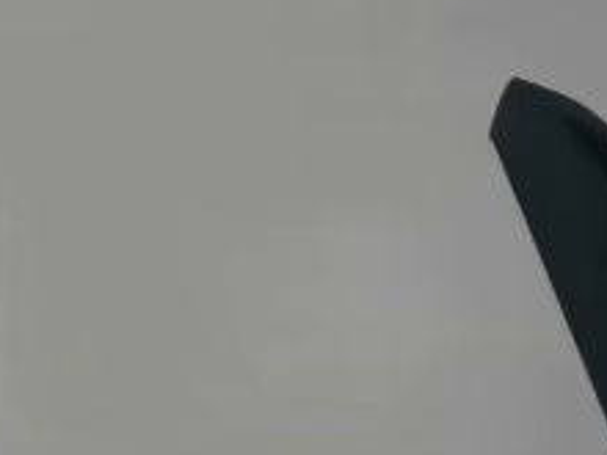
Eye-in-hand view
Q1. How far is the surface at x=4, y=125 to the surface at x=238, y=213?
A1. ~9.3 centimetres

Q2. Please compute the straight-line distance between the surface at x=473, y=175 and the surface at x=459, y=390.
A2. ~9.0 centimetres

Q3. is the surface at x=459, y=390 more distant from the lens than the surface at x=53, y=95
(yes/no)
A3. no

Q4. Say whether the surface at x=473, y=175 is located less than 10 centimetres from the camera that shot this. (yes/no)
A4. no

